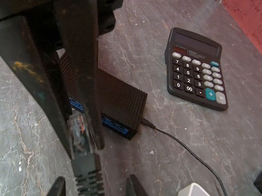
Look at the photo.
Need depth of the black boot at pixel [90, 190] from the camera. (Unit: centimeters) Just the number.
8.1
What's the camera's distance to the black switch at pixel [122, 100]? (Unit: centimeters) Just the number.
25.3
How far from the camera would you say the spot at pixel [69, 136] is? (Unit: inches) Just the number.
3.6
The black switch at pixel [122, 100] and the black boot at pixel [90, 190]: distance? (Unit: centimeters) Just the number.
17.6
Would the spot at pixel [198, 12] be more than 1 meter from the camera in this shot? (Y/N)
N
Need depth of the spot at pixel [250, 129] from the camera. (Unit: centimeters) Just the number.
37.8
